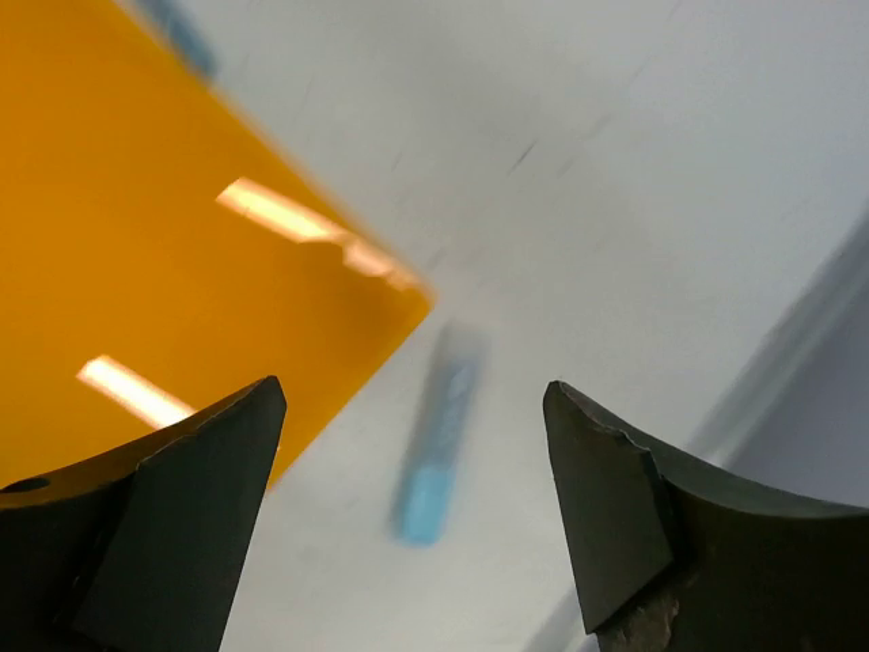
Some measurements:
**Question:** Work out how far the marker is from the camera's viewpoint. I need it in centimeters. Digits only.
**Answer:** 28.0

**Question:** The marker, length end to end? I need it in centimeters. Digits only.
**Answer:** 12.1

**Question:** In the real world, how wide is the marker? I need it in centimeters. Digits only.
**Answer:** 2.6

